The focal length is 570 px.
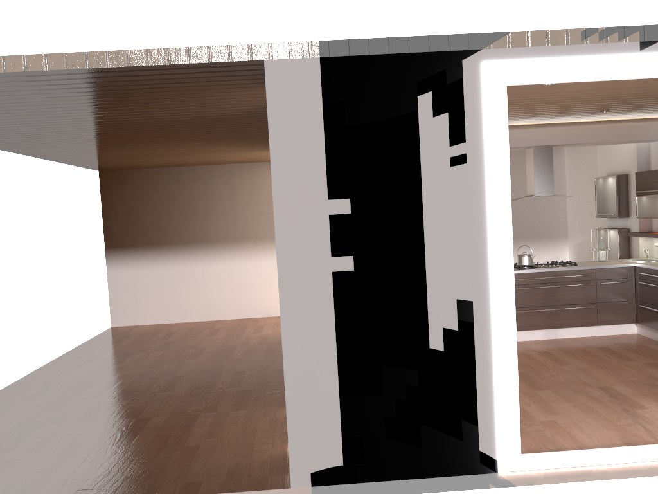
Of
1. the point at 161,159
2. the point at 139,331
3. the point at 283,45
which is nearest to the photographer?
the point at 283,45

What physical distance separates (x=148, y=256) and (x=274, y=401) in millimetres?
5328

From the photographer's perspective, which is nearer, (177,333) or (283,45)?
(283,45)

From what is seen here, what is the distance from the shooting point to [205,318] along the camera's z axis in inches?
392

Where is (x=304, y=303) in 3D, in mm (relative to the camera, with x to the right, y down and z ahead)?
(-156, 354, 3586)

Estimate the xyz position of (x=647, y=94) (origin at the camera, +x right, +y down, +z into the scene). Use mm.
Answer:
(3039, -1457, 5439)

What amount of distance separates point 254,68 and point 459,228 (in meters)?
1.67

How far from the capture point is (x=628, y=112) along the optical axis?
6569mm

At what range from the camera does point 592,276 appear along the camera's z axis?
709cm

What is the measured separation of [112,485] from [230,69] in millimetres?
2872

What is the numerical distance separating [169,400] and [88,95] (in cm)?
300

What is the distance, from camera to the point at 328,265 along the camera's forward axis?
3578 mm

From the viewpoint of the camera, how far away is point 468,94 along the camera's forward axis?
11.7 feet

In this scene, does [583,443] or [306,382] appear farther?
[583,443]

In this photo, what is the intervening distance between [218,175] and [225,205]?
1.71ft

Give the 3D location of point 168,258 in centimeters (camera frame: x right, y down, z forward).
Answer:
(-279, 21, 988)

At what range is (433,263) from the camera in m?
3.60

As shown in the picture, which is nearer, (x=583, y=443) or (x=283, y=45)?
(x=283, y=45)

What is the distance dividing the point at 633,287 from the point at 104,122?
6.38m

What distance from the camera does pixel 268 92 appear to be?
3507mm

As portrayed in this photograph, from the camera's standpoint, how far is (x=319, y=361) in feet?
11.8

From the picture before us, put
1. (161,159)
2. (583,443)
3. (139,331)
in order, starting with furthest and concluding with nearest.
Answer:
(139,331) → (161,159) → (583,443)

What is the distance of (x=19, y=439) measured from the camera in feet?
15.7
